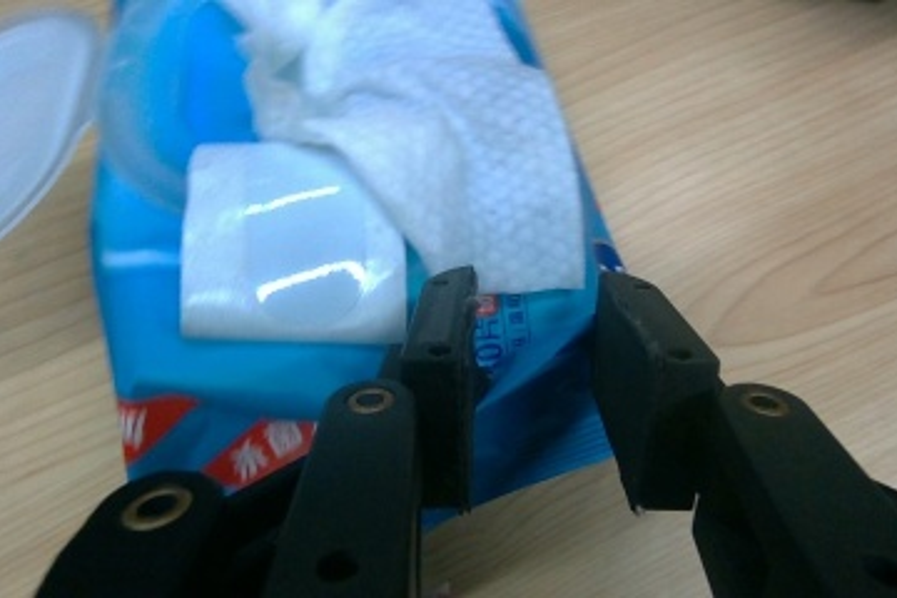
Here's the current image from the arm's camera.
<question>If you cropped rows off the top of the photo one at a time, which of the blue pack or the white wipe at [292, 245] would disappear first?
A: the blue pack
B: the white wipe</question>
<answer>B</answer>
<question>As a diptych made by cutting this image in two, which panel omits the blue pack, right or left?
A: left
B: right</question>
<answer>B</answer>
<question>If only the left half of the picture were kept, would the white wipe be cropped out?
A: yes
B: no</question>
<answer>B</answer>
